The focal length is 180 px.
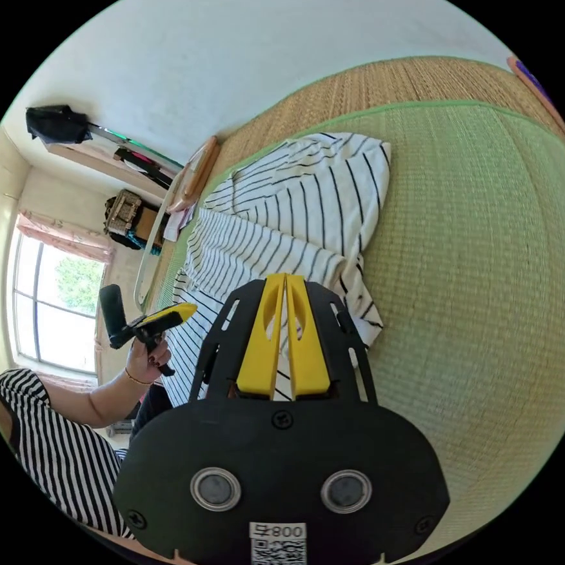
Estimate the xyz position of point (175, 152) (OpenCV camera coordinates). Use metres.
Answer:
(-0.641, -0.774, 0.810)

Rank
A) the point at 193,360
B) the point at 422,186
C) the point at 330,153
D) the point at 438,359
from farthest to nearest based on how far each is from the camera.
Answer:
1. the point at 193,360
2. the point at 330,153
3. the point at 422,186
4. the point at 438,359

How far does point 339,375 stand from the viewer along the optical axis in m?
0.062

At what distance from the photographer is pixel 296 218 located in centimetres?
25.5

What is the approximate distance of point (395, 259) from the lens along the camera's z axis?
159mm

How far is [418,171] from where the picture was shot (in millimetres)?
149

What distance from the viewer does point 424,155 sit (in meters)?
0.143

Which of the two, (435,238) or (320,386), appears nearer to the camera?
(320,386)

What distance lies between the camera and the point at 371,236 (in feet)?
0.582

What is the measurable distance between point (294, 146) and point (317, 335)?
1.141 feet

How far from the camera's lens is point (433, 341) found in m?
0.119

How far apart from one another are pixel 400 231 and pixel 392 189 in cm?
5.6

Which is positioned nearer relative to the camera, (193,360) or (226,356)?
(226,356)

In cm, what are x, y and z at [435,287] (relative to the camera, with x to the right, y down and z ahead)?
(13.6, 0.5, 12.8)

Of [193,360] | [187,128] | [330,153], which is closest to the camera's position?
[330,153]

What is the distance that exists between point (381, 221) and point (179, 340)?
0.536 m

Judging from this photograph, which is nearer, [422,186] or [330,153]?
[422,186]

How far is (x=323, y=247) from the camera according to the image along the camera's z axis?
0.694 ft

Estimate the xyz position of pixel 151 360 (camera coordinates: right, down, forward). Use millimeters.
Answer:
(-241, 144, 265)

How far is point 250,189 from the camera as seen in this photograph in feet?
1.200

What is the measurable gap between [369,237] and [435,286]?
83mm

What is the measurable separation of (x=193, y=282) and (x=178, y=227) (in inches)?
16.74

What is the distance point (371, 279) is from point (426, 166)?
15.3 centimetres
